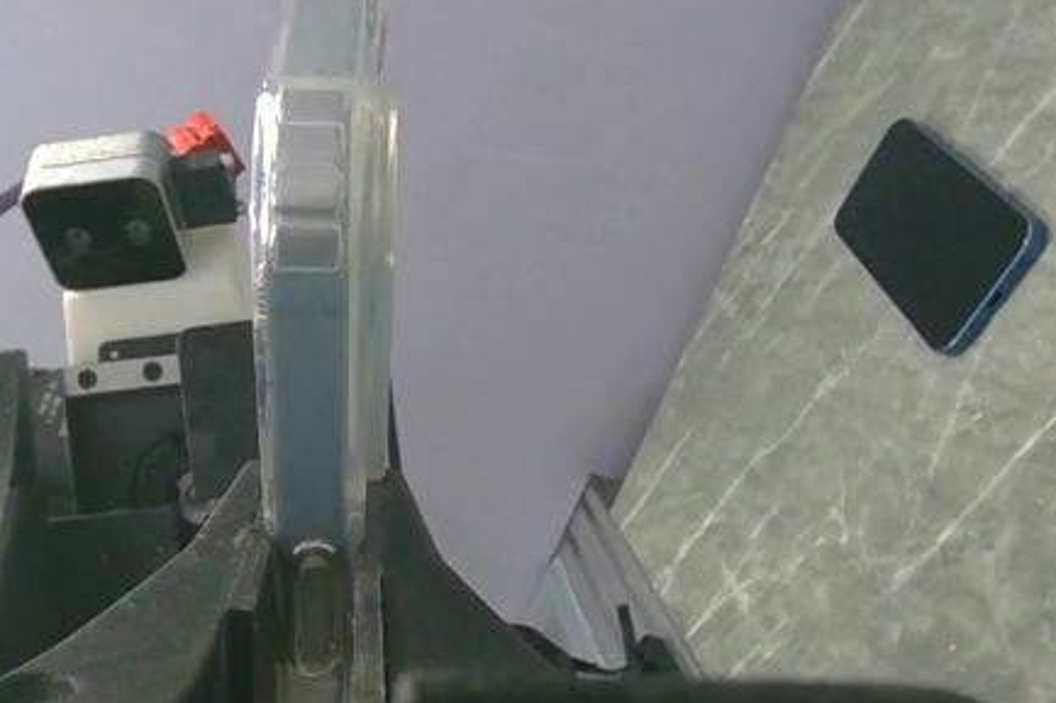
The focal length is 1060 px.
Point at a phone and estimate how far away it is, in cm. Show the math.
Location: (942, 237)
Endpoints: (886, 293), (980, 172)
Size in pixels = √((980 - 886)² + (293 - 172)²) = 153 px
Physical size ≈ 7.1 cm
Depth = focal length · physical size / size in pixels = 1060 · 7.1 / 153 = 49.2 cm
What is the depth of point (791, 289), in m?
0.637
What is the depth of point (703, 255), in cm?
77.6
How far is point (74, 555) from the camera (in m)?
0.295
